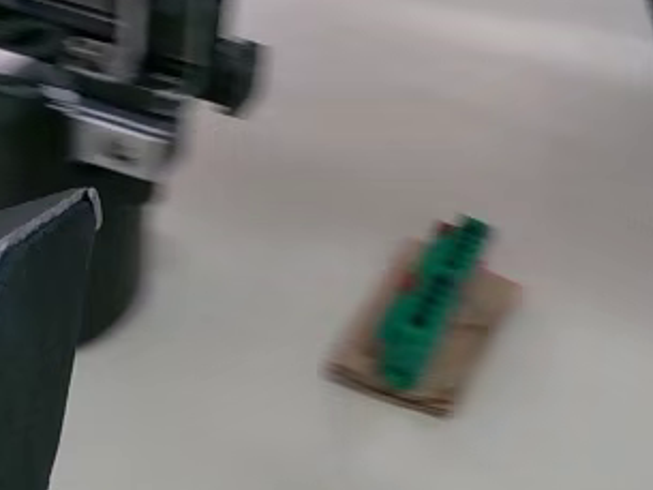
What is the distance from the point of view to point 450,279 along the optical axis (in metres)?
0.197

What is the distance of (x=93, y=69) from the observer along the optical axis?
14.0 centimetres

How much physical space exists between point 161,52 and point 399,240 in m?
0.105

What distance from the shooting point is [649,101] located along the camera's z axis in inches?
11.85

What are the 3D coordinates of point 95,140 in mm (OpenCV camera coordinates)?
(-38, -17, 136)

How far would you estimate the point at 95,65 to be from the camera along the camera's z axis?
0.142 metres

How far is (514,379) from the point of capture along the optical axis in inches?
7.62

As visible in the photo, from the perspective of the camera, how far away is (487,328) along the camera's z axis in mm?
201

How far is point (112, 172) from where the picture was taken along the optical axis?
0.148 metres

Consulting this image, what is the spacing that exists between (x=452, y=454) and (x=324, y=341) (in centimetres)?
3.8

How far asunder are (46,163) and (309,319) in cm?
7.8

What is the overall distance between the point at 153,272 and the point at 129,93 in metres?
0.073

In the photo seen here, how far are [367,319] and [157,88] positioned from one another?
0.267 ft

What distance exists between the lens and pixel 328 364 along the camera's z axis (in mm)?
188

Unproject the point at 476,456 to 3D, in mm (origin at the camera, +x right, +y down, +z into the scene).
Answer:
(30, 43, 176)

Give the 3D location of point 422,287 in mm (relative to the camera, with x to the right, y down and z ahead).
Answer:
(22, 9, 195)

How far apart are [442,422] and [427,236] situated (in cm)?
5.9

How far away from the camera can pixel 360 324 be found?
0.193 metres
